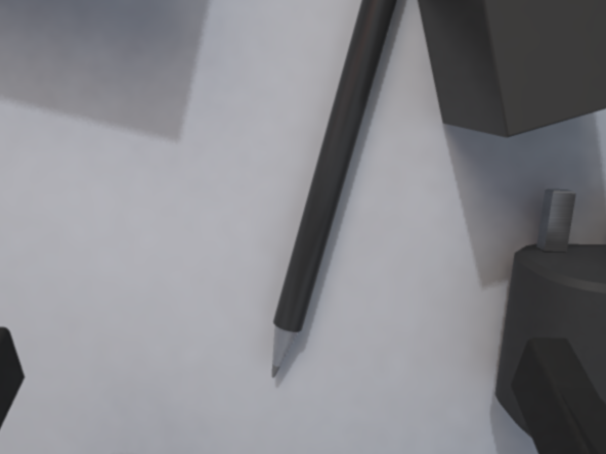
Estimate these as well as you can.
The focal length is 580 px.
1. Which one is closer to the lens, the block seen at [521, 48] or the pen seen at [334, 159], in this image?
It's the block.
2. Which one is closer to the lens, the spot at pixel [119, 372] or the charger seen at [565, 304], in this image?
It's the charger seen at [565, 304].
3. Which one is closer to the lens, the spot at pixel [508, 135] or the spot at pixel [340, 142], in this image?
It's the spot at pixel [508, 135].
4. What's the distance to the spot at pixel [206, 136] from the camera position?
Maybe 0.146 m.
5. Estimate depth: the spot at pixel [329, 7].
It's about 0.141 m away.
